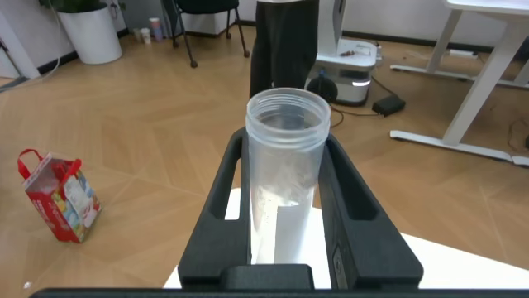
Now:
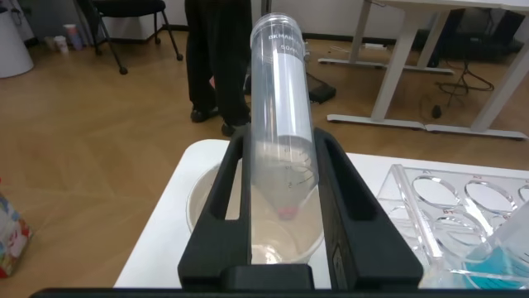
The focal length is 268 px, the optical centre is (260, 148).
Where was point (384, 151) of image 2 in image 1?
[453, 180]
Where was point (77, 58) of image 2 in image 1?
[157, 49]
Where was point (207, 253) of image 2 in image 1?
on the gripper
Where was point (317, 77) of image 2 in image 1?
[386, 86]
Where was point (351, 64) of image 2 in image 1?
[429, 74]
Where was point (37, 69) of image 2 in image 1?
[124, 57]
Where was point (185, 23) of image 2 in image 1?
[254, 20]
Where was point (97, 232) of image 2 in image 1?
[151, 217]
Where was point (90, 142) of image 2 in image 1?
[157, 131]
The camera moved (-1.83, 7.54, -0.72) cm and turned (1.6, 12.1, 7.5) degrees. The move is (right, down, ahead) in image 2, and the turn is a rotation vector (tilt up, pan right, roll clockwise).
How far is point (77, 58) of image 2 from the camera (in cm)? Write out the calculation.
In image 1: (157, 49)
Lens distortion: small
Corrected for the turn = (157, 49) rotated by (-1.6, -12.1, -7.5) degrees = (73, 66)
Disparity in y = 66 - 58 = 8 px, too small to triangulate
Depth ≈ 228.0 cm
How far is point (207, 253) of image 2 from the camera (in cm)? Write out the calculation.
In image 1: it moves with the camera, so can't triangulate
Depth ≈ 8.0 cm
